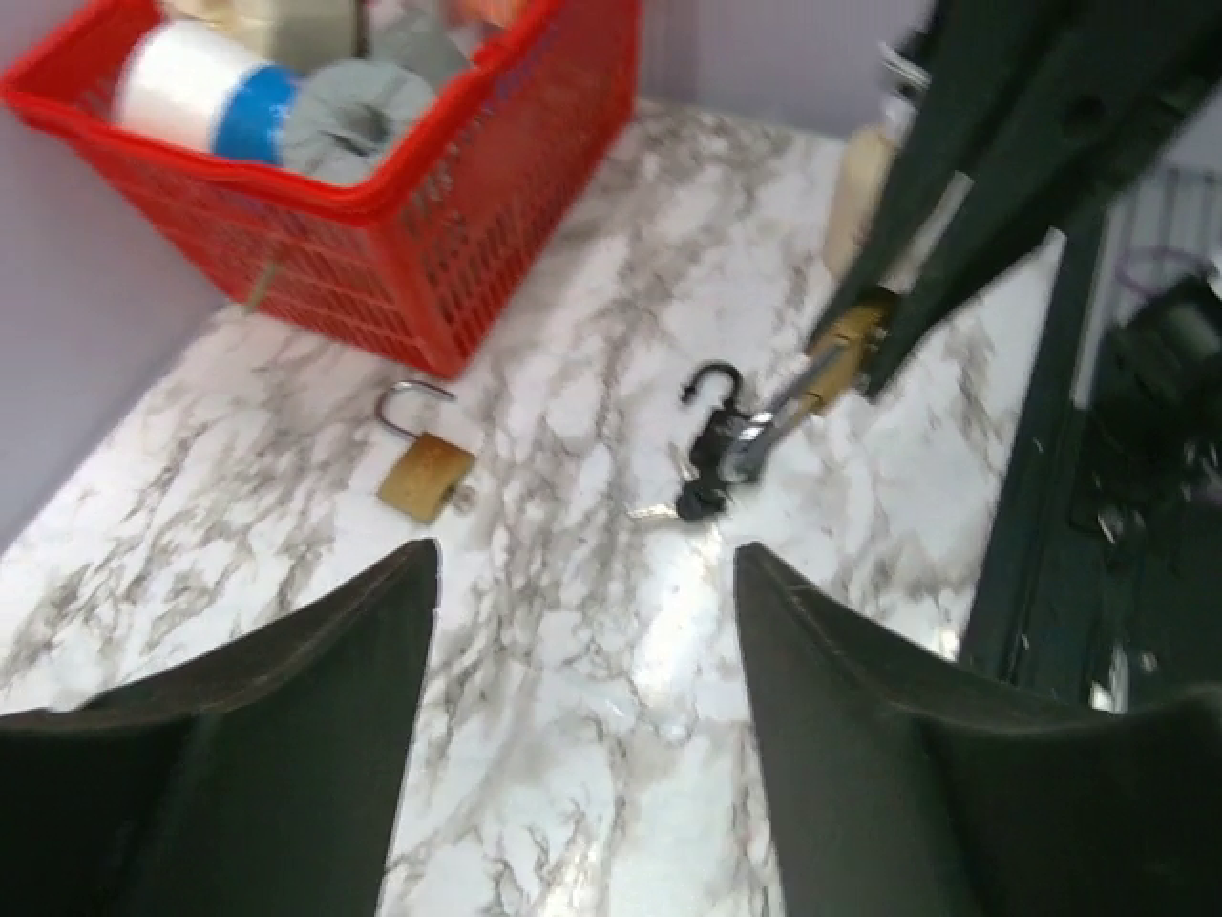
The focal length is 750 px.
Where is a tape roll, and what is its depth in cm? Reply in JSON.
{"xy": [197, 94], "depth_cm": 48.8}
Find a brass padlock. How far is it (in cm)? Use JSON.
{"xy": [422, 486], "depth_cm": 58.6}
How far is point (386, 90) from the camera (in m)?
0.477
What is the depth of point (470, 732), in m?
0.508
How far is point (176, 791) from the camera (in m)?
0.064
